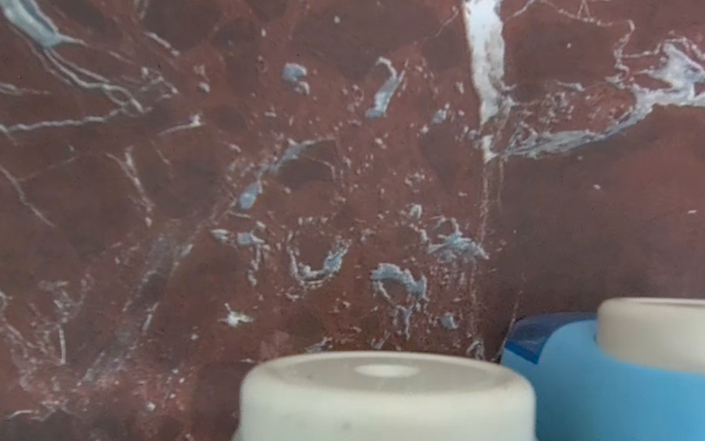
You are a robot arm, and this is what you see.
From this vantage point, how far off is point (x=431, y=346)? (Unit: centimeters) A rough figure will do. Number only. 14
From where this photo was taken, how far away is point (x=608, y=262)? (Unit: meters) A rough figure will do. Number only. 0.15
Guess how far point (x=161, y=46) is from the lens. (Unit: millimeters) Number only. 150
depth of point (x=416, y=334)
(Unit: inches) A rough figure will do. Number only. 6
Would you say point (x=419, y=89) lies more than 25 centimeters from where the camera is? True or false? False.
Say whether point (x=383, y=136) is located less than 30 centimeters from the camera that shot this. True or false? True.
